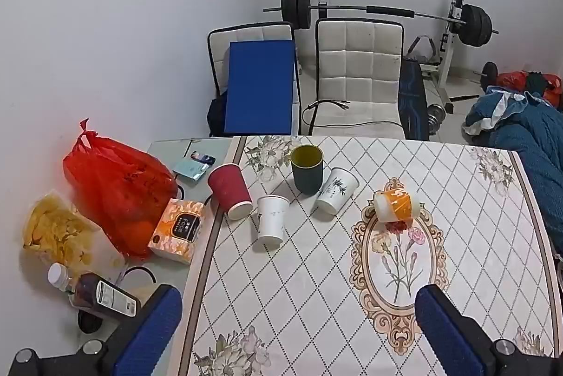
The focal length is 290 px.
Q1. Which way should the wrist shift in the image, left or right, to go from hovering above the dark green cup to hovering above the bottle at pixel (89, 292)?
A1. left

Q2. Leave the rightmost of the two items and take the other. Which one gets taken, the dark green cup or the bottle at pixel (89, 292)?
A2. the bottle

